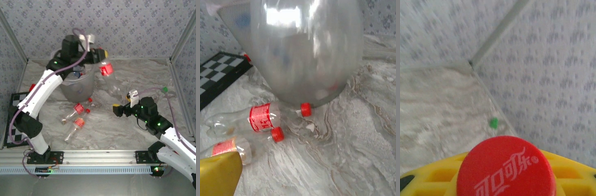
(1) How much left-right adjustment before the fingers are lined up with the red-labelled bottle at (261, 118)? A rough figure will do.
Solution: 12 centimetres left
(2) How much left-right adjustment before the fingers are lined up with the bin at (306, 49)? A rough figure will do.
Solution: 2 centimetres left
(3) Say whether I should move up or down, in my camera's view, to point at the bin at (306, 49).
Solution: Up
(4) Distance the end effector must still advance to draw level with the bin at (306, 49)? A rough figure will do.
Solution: 20 centimetres
